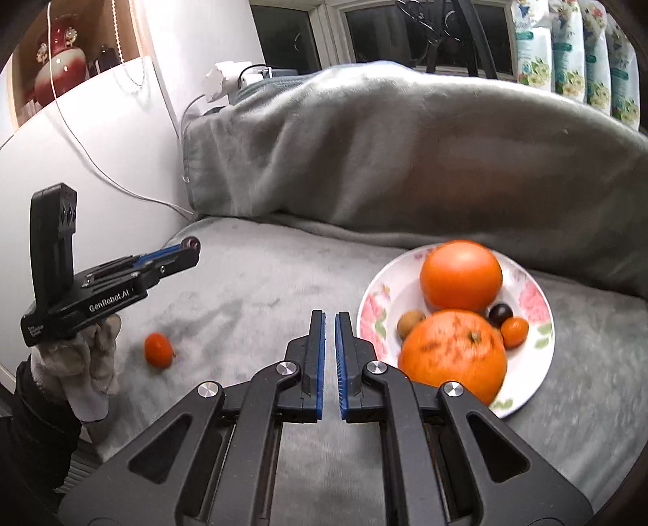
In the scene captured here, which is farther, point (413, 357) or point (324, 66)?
point (324, 66)

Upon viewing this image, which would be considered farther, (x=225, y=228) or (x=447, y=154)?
(x=225, y=228)

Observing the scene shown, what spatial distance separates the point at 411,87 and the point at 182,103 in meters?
0.448

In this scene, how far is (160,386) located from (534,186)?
1.431ft

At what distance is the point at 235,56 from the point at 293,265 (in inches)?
21.38

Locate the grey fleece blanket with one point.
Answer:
(259, 283)

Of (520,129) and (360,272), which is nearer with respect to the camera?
(520,129)

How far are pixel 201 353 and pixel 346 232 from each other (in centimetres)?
24.1

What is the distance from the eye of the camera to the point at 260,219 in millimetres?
413

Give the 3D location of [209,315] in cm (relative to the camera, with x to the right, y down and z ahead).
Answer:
(-14.2, 7.3, 27.5)

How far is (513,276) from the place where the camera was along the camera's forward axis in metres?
0.192

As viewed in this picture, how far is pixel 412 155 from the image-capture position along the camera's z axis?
215 millimetres

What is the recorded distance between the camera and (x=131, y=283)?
130mm

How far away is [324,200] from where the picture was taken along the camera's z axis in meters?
0.334

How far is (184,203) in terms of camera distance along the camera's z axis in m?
0.462

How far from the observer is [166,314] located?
0.287 m

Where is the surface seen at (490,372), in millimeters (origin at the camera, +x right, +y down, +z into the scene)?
(87, 62, 99)

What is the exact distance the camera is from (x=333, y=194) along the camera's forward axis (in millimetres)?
319
